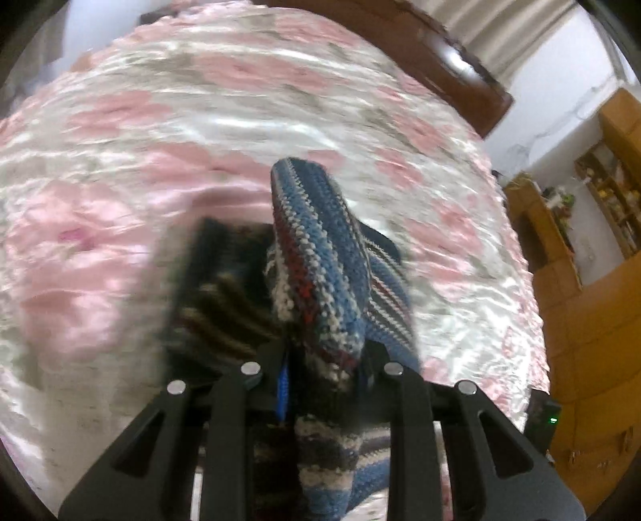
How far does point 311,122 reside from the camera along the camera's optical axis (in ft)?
1.48

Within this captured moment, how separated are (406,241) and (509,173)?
7.103ft

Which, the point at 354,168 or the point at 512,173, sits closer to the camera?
the point at 354,168

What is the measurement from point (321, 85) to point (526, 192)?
2.10 meters

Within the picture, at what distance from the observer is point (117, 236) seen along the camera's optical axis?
186 mm

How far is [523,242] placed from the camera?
1.55 m

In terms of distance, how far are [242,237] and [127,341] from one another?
163 millimetres

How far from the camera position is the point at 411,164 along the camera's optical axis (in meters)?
0.62

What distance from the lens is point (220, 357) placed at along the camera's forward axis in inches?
7.50

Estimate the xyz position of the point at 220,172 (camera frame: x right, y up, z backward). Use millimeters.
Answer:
(-125, 112, -271)

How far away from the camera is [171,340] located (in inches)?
6.79

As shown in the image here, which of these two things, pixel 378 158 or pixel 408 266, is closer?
pixel 408 266

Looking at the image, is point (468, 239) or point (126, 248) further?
point (468, 239)

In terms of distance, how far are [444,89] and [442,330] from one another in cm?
149.7

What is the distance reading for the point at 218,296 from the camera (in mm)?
207

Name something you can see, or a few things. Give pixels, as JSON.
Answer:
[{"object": "brown wooden headboard", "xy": [441, 60]}]

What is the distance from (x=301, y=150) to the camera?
0.40 meters

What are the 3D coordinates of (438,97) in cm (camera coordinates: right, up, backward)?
(65.9, 94.4, -104.7)
